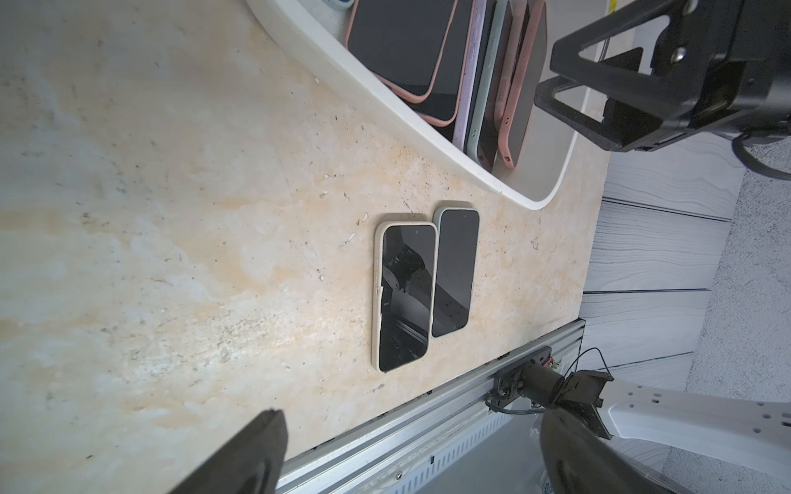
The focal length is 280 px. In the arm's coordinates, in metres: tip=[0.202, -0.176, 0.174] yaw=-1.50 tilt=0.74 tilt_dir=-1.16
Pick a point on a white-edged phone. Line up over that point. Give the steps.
White-edged phone: at (408, 241)
Going straight down, the gripper lands at: (269, 292)
Offset right in the picture ≈ 0.129 m
Offset up in the picture ≈ 0.024 m
Picture right, in the arm's axes = (cos(yaw), sin(yaw)) = (cos(-1.50), sin(-1.50)) = (0.071, -0.997)
Picture up, in the arm's axes = (-sin(yaw), cos(yaw)) = (0.997, 0.071)
Move = offset right × picture right + offset up × picture up = 0.129 × (0.071, -0.997) + 0.024 × (0.997, 0.071) = (0.033, -0.127) m
Target = tip + move = (0.202, -0.176) + (0.033, -0.127) = (0.235, -0.303) m
Length of the move = √(0.033² + (-0.127)²) = 0.131 m
Lined up already (within 0.02 m)? 0.131 ≥ 0.02, so no
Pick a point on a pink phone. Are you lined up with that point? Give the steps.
Pink phone: at (396, 33)
Going straight down, the gripper lands at: (269, 292)
Offset right in the picture ≈ 0.108 m
Offset up in the picture ≈ 0.183 m
Picture right, in the arm's axes = (cos(yaw), sin(yaw)) = (cos(-1.50), sin(-1.50)) = (0.071, -0.997)
Picture up, in the arm's axes = (-sin(yaw), cos(yaw)) = (0.997, 0.071)
Move = offset right × picture right + offset up × picture up = 0.108 × (0.071, -0.997) + 0.183 × (0.997, 0.071) = (0.190, -0.095) m
Target = tip + move = (0.202, -0.176) + (0.190, -0.095) = (0.392, -0.271) m
Length of the move = √(0.190² + (-0.095)²) = 0.212 m
Lined up (within 0.02 m)? 0.212 ≥ 0.02, so no
